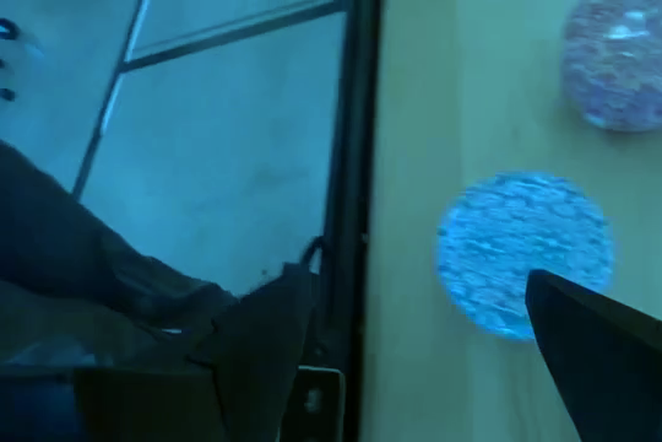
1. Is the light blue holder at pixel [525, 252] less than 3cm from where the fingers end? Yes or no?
no
